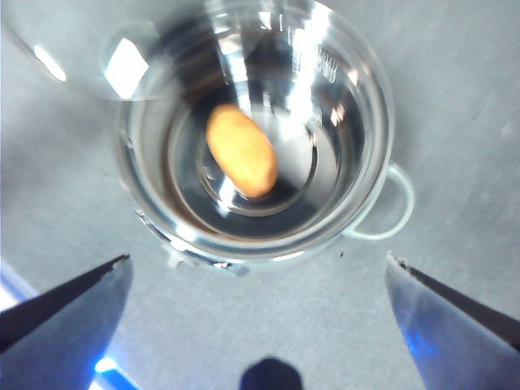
How far must the fingertips go to be at the orange-brown potato at (241, 153)? Reply in plain English.
It measures 21.6 cm.

State the lateral offset of the pot at (374, 146) with respect to the gripper tips. Reply in plain English.
Something like 9.4 cm right.

Along the gripper's pointing direction, how far is the fingertip plane from the pot at (374, 146)? Reply in plain English.
About 19.6 cm.

